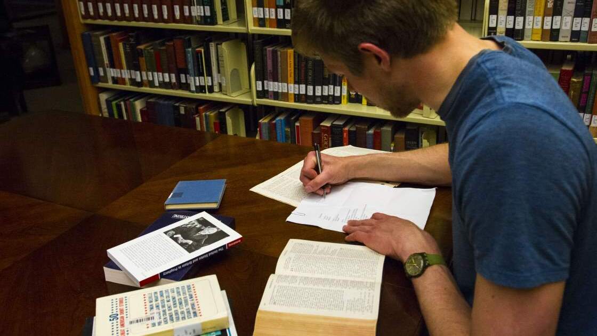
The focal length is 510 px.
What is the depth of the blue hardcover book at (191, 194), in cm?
131.1
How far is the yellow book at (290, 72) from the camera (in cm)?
269.9
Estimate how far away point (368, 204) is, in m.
1.265
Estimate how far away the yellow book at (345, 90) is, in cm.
266.0
